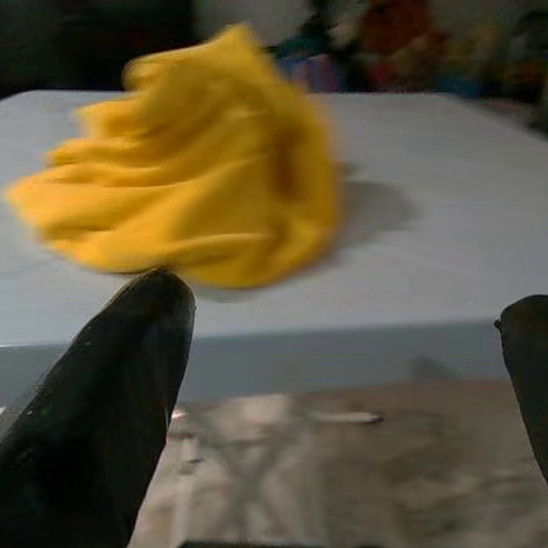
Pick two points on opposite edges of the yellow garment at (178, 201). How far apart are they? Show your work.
Actual size ≈ 15.4 cm
Opposite edges: (102, 271), (300, 90)
Apparent size = sqrt((300 - 102)^2 + (271 - 90)^2) = 268 px
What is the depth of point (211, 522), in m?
0.93
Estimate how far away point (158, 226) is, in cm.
25.3
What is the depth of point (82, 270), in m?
0.28
